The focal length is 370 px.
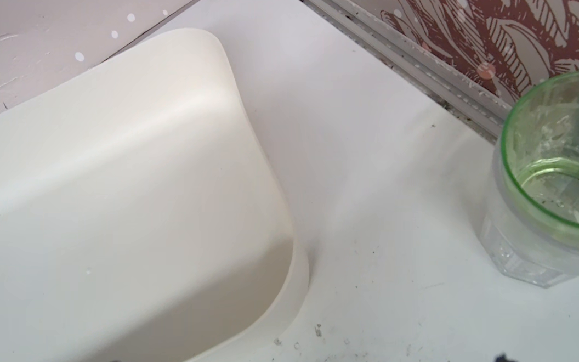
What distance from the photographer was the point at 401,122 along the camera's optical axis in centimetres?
32.1

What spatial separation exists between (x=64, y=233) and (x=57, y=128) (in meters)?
0.092

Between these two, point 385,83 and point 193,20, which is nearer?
point 385,83

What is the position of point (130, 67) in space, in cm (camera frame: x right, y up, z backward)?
(-14.2, 9.7, -34.0)

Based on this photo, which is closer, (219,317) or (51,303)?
(219,317)

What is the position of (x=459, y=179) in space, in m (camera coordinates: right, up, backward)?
(0.135, 0.002, -0.285)

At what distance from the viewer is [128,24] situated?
1.622 ft

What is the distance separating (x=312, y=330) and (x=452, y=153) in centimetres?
17.0

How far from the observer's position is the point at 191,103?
38.9 centimetres

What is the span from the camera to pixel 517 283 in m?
0.243

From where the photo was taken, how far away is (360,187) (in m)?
0.302

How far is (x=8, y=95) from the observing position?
1.531ft

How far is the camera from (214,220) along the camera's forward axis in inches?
12.65

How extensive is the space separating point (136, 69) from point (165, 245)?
0.152 m

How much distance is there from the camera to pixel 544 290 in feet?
0.779

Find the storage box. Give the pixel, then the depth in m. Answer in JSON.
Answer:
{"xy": [37, 214], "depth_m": 0.369}

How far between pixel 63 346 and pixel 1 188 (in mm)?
163

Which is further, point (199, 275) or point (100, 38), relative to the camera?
point (100, 38)
